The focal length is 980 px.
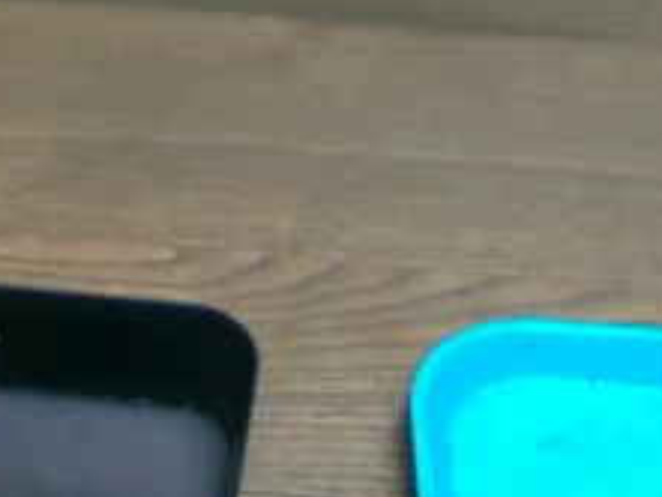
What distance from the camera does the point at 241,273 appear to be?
393 millimetres

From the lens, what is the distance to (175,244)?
40.4cm

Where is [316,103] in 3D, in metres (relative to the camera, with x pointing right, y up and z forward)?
(-0.009, 0.077, 0.513)

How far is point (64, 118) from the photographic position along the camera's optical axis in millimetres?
483

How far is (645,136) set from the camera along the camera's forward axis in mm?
507

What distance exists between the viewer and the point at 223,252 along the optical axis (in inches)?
15.86

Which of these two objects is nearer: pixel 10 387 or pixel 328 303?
pixel 10 387

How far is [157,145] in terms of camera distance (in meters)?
0.47

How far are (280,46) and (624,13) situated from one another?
210mm

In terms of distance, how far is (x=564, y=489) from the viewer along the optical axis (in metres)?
0.32

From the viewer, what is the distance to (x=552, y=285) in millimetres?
402

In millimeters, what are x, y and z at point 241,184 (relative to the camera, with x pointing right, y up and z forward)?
(-42, 30, 446)

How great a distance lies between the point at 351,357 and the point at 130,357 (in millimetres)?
84

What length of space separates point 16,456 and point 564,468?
172 mm

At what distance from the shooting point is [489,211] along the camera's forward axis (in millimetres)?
443

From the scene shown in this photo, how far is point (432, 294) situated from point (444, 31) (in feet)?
0.85

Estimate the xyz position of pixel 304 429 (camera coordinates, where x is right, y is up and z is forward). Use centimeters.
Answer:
(-1.0, -5.9, 33.0)

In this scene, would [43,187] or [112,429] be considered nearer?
[112,429]

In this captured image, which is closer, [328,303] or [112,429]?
[112,429]

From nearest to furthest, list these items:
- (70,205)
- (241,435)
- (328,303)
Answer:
(241,435) → (328,303) → (70,205)

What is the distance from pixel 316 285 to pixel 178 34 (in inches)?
9.74

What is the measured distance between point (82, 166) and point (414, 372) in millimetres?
191

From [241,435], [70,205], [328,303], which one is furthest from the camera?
[70,205]
